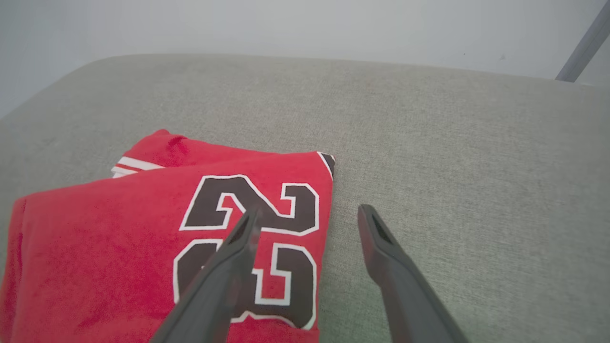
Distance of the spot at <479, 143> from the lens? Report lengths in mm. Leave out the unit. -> 213
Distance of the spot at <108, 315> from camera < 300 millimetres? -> yes
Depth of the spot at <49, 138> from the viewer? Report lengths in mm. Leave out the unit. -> 311
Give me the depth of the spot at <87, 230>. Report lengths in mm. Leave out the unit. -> 147
